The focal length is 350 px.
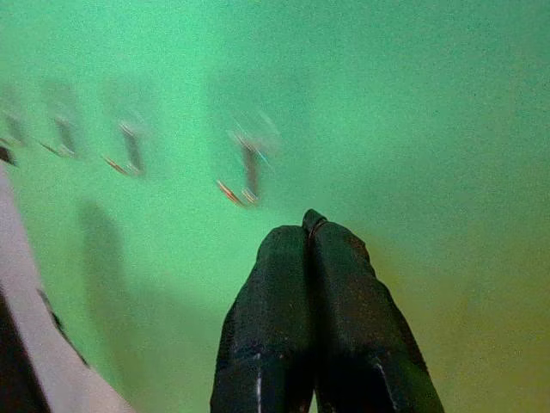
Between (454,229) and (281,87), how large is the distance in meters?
0.068

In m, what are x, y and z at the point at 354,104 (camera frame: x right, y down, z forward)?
(0.023, -0.029, 0.101)

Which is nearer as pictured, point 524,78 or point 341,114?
point 524,78

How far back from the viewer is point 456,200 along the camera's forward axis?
0.093 m

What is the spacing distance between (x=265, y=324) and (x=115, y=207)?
196 mm

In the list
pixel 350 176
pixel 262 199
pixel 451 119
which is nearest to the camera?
pixel 451 119

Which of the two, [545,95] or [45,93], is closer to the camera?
[545,95]

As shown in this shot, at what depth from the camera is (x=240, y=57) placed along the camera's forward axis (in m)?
0.120

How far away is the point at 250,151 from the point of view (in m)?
0.132

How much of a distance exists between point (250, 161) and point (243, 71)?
3.2 centimetres

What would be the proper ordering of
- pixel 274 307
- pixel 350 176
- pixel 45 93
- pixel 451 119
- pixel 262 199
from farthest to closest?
pixel 45 93
pixel 262 199
pixel 350 176
pixel 451 119
pixel 274 307

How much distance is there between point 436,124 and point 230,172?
0.263 ft

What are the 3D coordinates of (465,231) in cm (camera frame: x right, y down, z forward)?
(5.2, 0.8, 9.4)

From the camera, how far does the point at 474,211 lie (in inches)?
3.58

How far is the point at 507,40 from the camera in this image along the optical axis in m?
0.075

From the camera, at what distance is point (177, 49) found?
138 mm

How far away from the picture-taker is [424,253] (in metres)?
0.104

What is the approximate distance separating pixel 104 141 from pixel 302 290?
17.9 centimetres

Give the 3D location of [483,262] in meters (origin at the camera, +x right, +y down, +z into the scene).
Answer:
(0.057, 0.016, 0.095)

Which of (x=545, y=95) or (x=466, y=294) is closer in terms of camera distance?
(x=545, y=95)

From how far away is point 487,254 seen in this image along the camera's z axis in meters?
0.093

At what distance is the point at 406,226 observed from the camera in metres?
0.104

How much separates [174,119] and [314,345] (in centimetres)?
12.3
